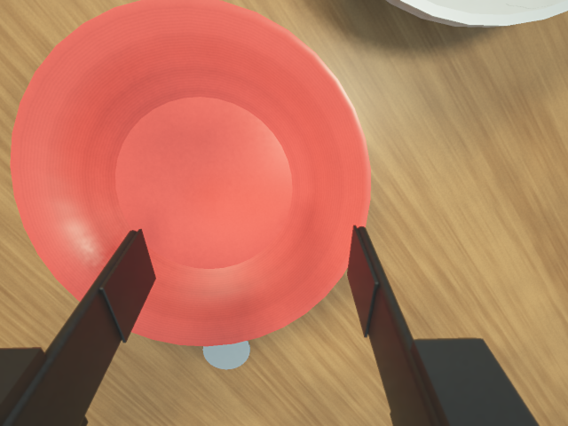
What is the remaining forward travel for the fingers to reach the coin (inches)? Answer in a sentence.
Moving straight along its axis, the tool tip reaches the level of the coin after 1.0 inches.
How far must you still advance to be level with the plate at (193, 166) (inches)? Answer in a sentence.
Only counting the approach direction, the plate at (193, 166) is forward of the fingertip plane by 2.0 inches.
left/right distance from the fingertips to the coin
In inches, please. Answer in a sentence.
Compared with the fingertips, the coin sits off to the side by 0.8 inches left.
